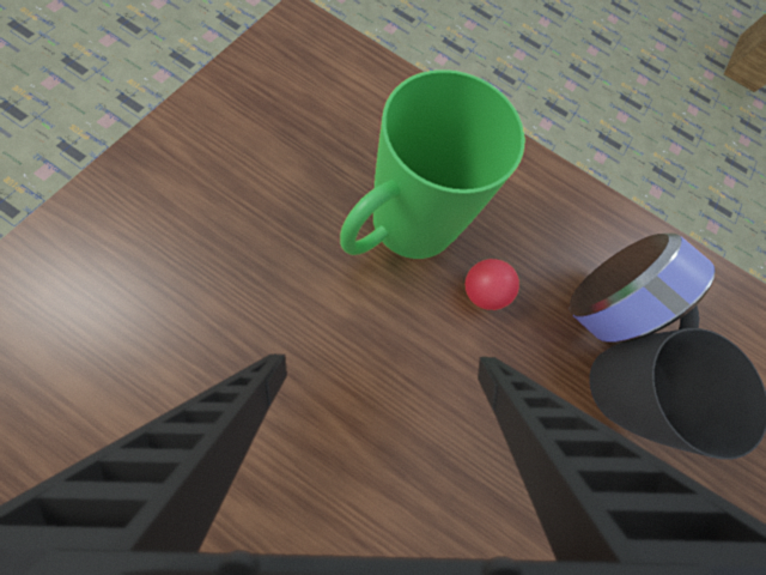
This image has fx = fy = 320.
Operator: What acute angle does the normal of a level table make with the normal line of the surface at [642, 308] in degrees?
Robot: ~49°.
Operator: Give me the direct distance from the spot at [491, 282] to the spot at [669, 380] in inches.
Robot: ~6.8 inches.
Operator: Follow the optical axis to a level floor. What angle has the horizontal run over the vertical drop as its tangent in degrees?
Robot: ~16°.
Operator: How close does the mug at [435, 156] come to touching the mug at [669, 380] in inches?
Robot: ~5.6 inches.
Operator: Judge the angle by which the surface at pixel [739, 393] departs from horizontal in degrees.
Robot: ~89°.
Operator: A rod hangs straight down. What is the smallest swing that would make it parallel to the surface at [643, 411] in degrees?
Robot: ~1°.
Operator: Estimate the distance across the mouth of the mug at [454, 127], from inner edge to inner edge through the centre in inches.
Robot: ~3.0 inches.
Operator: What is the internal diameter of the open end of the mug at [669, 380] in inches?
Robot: ~3.0 inches.
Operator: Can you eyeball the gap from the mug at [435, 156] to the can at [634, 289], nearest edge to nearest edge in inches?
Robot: ~4.0 inches.
